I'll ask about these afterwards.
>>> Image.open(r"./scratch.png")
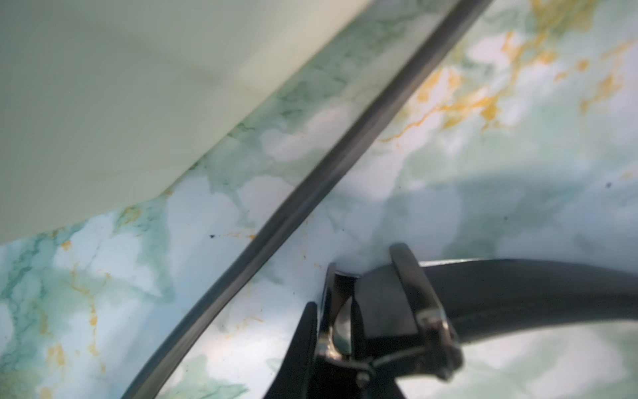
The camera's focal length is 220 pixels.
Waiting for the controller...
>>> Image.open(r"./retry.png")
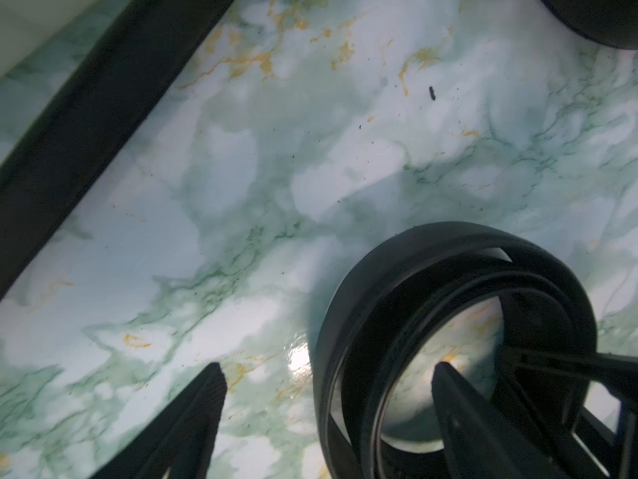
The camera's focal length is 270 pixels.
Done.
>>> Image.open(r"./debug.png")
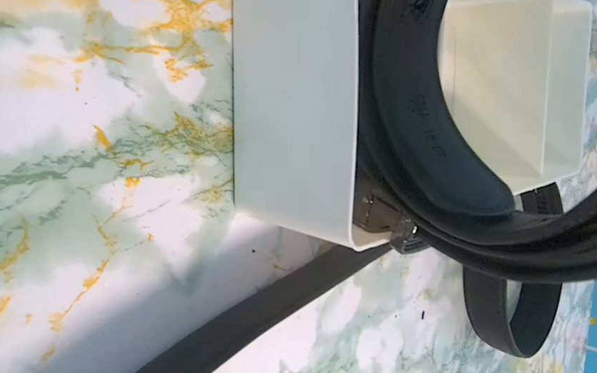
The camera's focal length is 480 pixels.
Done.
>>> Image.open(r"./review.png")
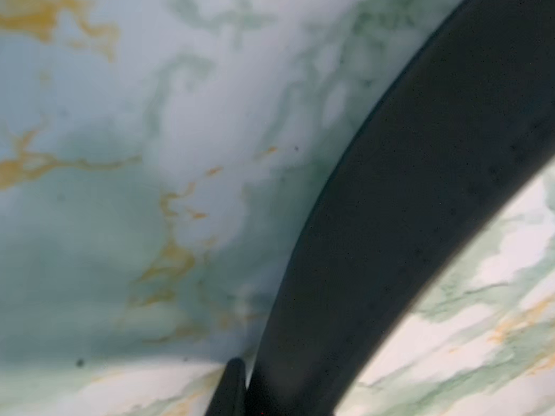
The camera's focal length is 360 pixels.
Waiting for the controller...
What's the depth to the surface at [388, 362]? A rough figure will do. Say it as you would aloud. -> Fourteen centimetres.
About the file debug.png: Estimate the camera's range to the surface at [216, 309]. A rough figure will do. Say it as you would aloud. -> Twenty-four centimetres.
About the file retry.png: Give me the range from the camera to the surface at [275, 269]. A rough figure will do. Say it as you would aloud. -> Thirteen centimetres.
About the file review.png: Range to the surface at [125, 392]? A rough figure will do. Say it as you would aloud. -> Ten centimetres.
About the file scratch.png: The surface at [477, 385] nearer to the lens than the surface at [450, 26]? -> No.
